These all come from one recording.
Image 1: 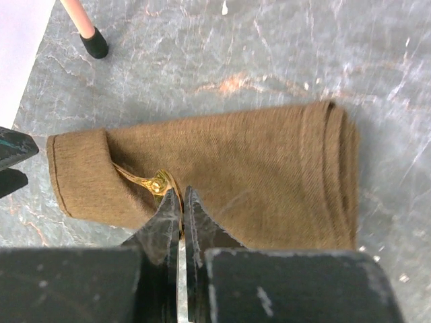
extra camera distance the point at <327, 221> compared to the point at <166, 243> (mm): 74
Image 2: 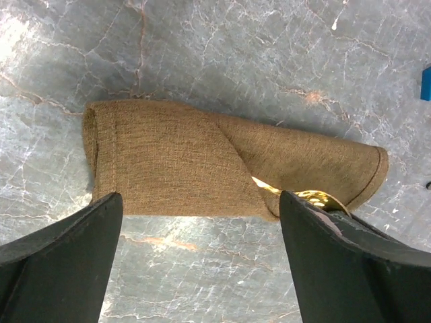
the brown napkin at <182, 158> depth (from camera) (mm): 186
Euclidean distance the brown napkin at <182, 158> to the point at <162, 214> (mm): 46
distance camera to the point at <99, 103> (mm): 165
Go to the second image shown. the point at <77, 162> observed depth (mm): 188
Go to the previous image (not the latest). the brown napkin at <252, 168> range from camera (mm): 170
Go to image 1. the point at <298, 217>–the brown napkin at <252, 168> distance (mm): 36
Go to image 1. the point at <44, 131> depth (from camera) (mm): 319
